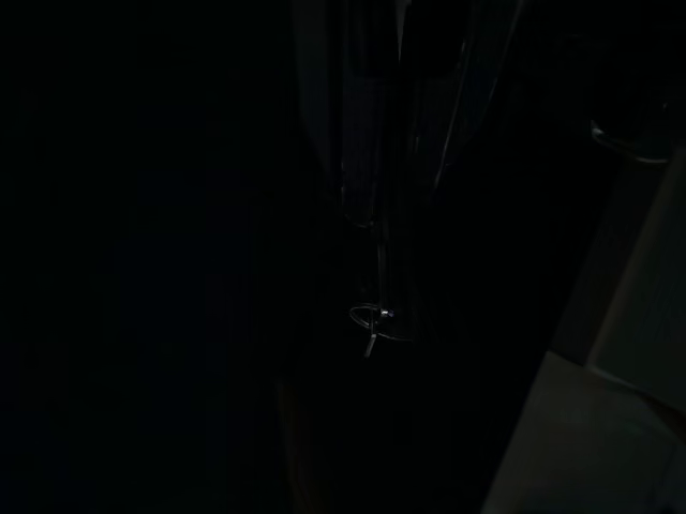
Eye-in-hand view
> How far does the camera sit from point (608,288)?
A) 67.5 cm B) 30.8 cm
A
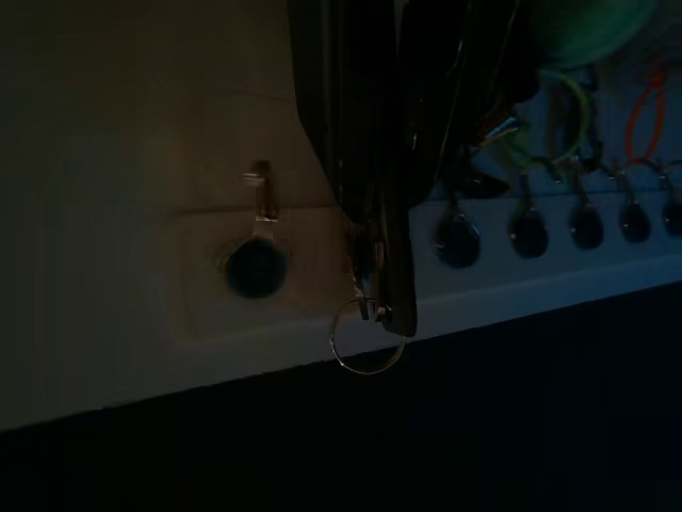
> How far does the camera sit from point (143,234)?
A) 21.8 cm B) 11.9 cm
B
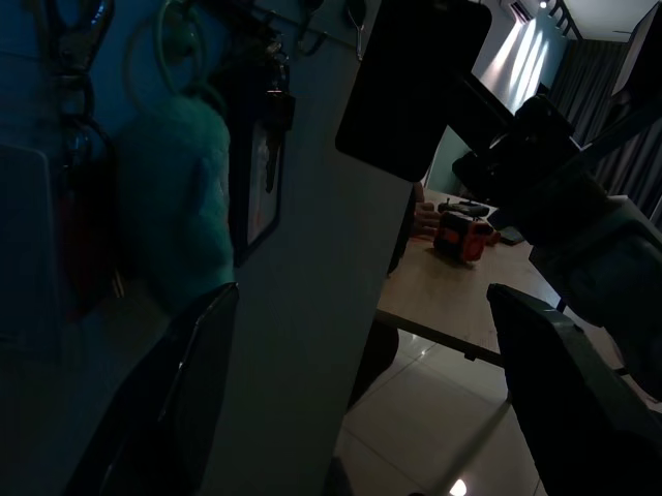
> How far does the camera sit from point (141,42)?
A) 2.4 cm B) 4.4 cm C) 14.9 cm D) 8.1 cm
C
